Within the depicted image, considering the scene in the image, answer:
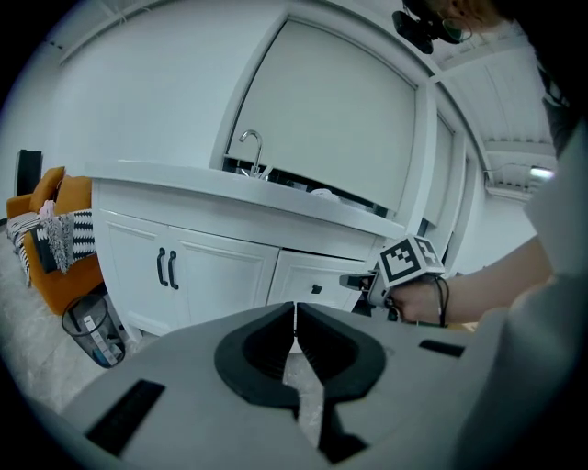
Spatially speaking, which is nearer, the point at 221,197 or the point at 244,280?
the point at 221,197

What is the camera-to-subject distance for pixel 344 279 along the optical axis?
284 mm

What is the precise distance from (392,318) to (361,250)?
0.833 feet

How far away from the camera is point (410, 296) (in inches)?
6.46

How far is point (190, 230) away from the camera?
0.971 ft

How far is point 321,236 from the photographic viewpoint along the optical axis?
37.2cm

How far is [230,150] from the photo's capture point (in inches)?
31.69

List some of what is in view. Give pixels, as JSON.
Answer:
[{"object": "orange seat", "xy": [71, 283]}]

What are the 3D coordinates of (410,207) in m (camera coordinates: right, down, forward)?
(1.112, -0.257, 1.085)

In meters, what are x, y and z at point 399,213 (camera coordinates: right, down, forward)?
(1.058, -0.215, 1.189)

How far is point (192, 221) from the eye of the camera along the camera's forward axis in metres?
0.291

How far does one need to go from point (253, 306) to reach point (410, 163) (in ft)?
5.806

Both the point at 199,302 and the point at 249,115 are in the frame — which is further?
the point at 249,115

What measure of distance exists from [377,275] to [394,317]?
7.8 cm

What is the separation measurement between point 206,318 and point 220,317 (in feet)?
0.181

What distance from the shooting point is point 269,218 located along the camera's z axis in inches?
12.97

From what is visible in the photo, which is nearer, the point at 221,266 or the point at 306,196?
the point at 306,196

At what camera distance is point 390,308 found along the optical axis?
18.7cm
